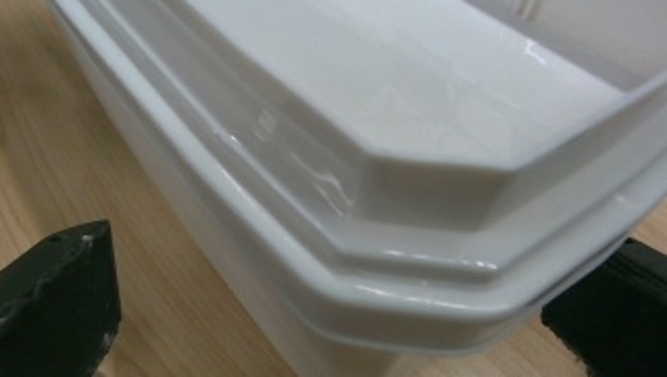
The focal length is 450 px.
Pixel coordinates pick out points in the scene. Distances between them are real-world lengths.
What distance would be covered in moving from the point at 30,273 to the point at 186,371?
0.12 metres

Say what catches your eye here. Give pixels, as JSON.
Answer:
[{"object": "white bin", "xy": [390, 219]}]

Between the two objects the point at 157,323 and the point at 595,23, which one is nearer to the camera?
the point at 157,323

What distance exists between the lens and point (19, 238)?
0.633 ft

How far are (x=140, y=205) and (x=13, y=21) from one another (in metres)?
0.19

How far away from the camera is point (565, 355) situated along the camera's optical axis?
17.7 cm

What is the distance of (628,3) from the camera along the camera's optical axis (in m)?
0.19

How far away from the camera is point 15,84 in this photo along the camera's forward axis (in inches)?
9.96

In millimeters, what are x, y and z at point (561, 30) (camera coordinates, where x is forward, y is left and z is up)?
(211, -99, 69)

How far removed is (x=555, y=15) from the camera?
0.21m

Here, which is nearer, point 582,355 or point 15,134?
point 582,355

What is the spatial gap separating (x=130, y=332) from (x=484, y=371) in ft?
0.45

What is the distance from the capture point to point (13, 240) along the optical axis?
0.631 ft

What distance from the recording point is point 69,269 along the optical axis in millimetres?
67

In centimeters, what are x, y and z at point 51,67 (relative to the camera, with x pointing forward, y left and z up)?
(26.3, 17.2, 7.4)

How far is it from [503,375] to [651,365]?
0.367 ft

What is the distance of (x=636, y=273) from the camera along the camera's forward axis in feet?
0.23

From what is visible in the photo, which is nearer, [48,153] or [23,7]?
[48,153]
